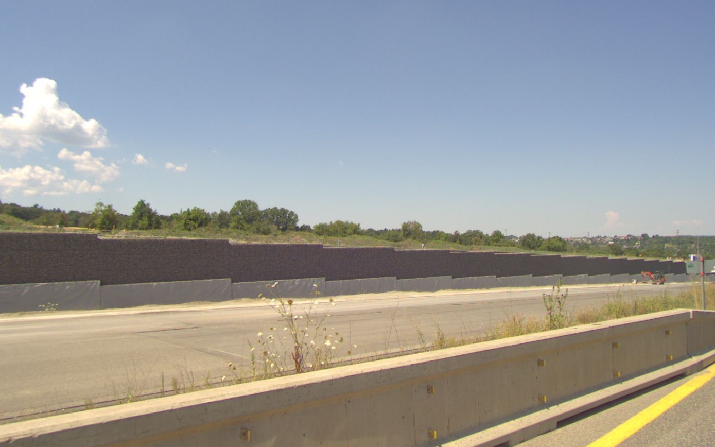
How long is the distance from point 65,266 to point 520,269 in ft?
191

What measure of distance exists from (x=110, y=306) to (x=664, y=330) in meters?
33.2

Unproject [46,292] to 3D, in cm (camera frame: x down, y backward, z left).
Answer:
(406, -2995, 1915)

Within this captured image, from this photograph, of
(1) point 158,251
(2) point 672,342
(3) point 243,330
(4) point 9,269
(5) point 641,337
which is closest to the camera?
(5) point 641,337

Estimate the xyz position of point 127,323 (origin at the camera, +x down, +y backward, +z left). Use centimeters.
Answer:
(452, -2326, 1086)

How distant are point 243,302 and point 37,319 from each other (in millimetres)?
13792

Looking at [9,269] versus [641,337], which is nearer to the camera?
[641,337]

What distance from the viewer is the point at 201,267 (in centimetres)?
3784

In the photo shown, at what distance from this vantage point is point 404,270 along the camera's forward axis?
180ft

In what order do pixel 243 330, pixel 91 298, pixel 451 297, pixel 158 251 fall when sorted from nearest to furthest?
pixel 243 330 → pixel 91 298 → pixel 158 251 → pixel 451 297

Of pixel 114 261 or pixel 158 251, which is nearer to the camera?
pixel 114 261

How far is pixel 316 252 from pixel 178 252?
43.8 ft

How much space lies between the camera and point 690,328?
716 centimetres

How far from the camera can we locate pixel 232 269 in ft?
131

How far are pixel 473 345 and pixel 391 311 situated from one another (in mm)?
17097

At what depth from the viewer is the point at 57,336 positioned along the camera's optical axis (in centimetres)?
1879

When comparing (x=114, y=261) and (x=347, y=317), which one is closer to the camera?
(x=347, y=317)

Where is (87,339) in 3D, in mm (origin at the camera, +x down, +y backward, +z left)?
(4119, -18075, 10021)

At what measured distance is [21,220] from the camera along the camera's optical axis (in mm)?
75383

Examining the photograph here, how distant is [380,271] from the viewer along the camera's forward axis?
52.2 m

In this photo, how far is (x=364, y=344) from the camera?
711 inches

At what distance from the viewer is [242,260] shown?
40.5 metres

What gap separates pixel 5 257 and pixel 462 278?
47.4 meters
